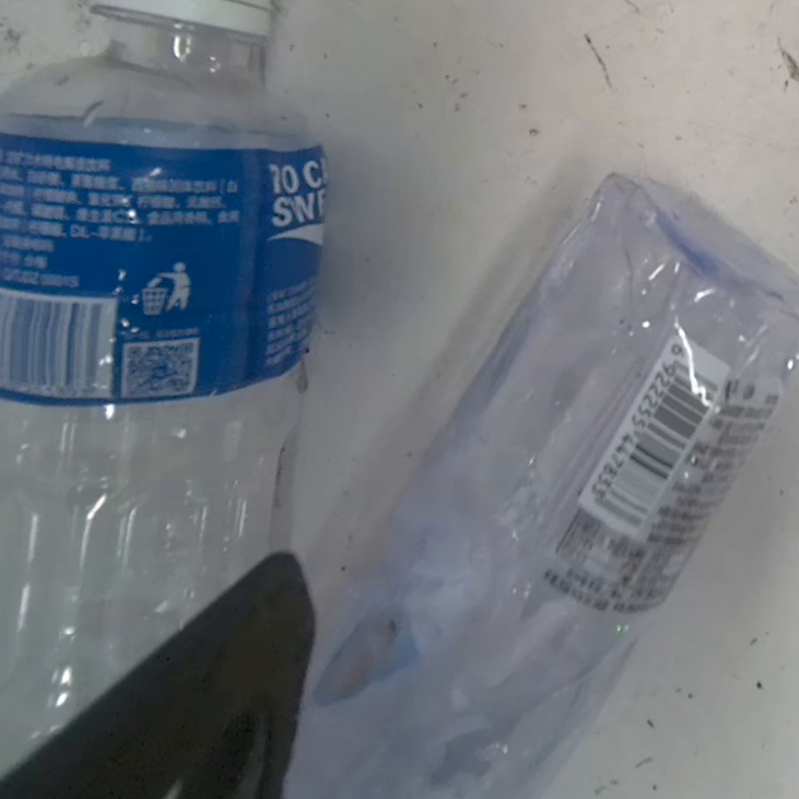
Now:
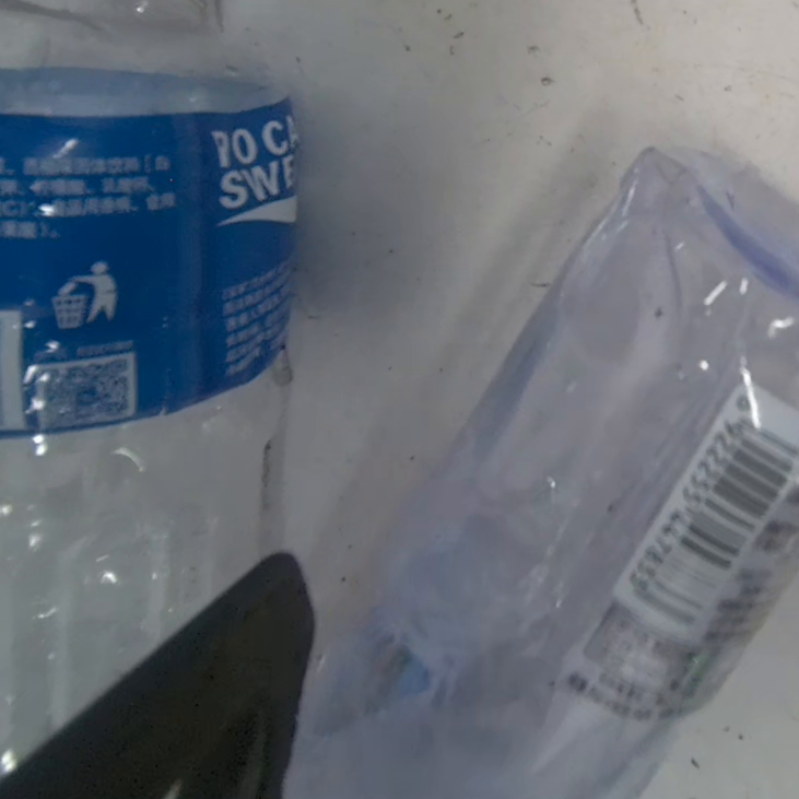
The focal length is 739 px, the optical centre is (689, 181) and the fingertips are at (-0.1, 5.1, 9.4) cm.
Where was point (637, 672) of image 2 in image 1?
[598, 568]
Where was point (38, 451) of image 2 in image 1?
[117, 418]
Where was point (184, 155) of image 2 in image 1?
[248, 182]
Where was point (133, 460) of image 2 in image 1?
[187, 436]
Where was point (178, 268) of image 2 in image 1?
[237, 271]
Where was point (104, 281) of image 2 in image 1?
[181, 278]
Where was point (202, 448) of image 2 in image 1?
[240, 430]
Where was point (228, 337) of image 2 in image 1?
[269, 333]
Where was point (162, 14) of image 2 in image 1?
[229, 75]
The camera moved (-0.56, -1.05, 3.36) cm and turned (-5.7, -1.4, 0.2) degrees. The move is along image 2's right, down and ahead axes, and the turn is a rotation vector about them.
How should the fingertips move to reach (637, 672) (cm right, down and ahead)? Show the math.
Match in image 1: (598, 568)
Lens distortion: small
With the camera's turn undone = (598, 568) rotated by (5.7, 1.4, -0.2) degrees = (621, 478)
Parallax in y = 478 - 672 = -194 px
Pixels from centre = 478 - 181 = 297 px
Depth = (focal length × move down - pixels from centre × move ahead) / parallax = (739 × (-1.05) - 297 × 3.36) / (-194) = (-775.95 - 997.92) / (-194) = -1773.87 / (-194) = 9.1 cm
Right of the camera ≈ -0.6 cm
Down from the camera ≈ 5.7 cm
Offset = (right, down, depth) - fingertips = (-0.6, 5.7, 9.1) - (-0.1, 5.1, 9.4) = (-0.5, 0.6, -0.3) cm
Would closing now pinch that exact spot? yes
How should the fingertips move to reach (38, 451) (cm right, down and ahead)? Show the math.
Match in image 1: (117, 418)
Lens distortion: small
With the camera's turn undone = (117, 418) rotated by (5.7, 1.4, -0.2) degrees = (160, 338)
Parallax in x = 160 - 38 = 122 px
Pixels from centre = 160 - 689 = -529 px
Depth = (focal length × move right - pixels from centre × move ahead) / parallax = (739 × (-0.56) - (-529) × 3.36) / 122 = (-413.84 - (-1777.44)) / 122 = 1363.6 / 122 = 11.2 cm
Right of the camera ≈ -9.9 cm
Down from the camera ≈ 3.9 cm
Offset = (right, down, depth) - fingertips = (-9.9, 3.9, 11.2) - (-0.1, 5.1, 9.4) = (-9.8, -1.2, 1.8) cm
Would closing now pinch that exact spot? no
